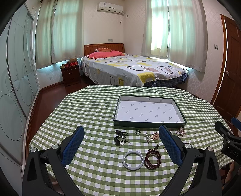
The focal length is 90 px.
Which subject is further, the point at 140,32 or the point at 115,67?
the point at 140,32

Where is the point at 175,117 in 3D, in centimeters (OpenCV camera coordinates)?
(27.5, 8.7, 41.3)

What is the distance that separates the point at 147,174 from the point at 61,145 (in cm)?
26.4

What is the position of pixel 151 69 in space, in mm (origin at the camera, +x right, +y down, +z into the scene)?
(338, -352, 973)

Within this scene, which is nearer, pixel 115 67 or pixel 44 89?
pixel 115 67

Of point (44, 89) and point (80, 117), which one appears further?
point (44, 89)

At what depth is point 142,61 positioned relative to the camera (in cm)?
151.8

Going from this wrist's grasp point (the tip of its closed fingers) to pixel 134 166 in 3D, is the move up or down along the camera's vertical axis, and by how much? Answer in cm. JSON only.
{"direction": "down", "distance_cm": 16.8}

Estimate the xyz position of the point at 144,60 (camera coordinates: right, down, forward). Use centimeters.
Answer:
(43.5, -77.8, 162.3)

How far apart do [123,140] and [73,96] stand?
0.478 m

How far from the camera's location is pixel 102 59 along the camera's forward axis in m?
1.719

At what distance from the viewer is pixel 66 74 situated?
6.049 ft

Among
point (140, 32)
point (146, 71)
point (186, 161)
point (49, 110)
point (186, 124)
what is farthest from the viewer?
point (140, 32)

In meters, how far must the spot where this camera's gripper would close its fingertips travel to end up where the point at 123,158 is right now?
0.195

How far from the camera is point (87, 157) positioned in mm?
252

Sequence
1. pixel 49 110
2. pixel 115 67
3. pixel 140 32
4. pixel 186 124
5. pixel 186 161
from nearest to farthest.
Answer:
pixel 186 161
pixel 186 124
pixel 115 67
pixel 49 110
pixel 140 32

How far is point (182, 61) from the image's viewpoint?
55.97 inches

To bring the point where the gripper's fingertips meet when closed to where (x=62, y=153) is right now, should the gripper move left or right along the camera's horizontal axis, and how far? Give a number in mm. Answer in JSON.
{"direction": "left", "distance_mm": 53}

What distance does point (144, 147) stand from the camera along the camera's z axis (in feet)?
0.952

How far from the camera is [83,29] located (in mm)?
1709

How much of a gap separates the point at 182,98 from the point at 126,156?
562 mm

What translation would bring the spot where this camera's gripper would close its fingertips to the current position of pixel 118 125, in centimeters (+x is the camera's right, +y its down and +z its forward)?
(-1.4, 6.7, 24.6)

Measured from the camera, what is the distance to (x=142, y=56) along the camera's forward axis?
2232mm

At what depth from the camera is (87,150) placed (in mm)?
276

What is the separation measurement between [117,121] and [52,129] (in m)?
0.317

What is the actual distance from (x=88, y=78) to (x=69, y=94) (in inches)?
76.97

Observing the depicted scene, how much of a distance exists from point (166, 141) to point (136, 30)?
2930mm
